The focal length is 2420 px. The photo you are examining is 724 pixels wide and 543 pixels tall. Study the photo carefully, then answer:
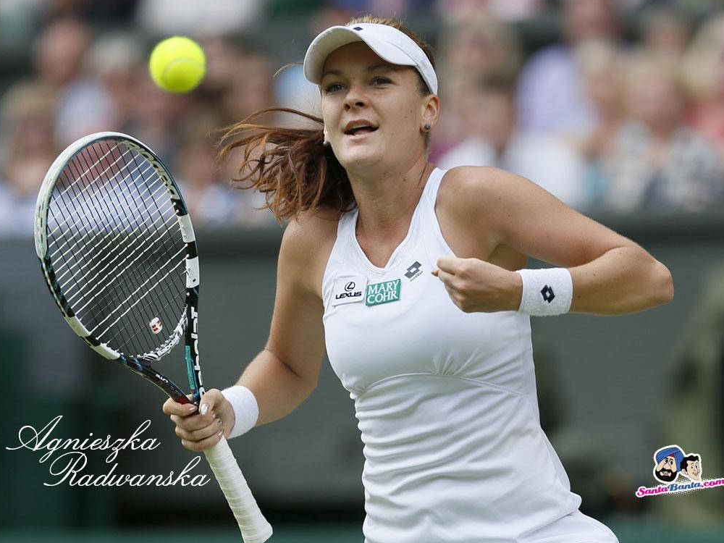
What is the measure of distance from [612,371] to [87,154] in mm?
2691

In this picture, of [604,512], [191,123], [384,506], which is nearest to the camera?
[384,506]

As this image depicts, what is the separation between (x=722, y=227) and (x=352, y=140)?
5.32 m

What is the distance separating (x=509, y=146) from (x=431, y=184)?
6.64m

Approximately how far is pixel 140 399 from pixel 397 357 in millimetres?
6284

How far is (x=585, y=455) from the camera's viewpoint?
11258 millimetres

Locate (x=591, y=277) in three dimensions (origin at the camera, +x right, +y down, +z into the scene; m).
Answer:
(0.54, 0.01, 5.65)

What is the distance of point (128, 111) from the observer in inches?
593

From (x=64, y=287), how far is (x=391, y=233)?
3.65 metres

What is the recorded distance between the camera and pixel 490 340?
587 centimetres

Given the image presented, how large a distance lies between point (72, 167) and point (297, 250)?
16.7 ft

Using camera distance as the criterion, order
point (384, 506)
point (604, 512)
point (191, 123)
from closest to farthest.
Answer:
1. point (384, 506)
2. point (604, 512)
3. point (191, 123)

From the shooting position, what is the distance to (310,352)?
23.3 ft

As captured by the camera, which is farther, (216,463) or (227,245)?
(227,245)

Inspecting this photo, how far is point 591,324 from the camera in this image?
11.5 m

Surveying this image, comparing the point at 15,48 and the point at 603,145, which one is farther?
the point at 15,48

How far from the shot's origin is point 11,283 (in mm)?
12328

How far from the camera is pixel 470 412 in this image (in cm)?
586

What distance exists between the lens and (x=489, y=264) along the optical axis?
17.8 feet

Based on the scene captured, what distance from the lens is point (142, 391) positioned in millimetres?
12055

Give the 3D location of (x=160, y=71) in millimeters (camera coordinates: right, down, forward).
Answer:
(-731, -726, 8773)

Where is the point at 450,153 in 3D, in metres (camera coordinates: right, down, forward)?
(0.49, -0.66, 13.39)

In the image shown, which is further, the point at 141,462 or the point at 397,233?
the point at 141,462
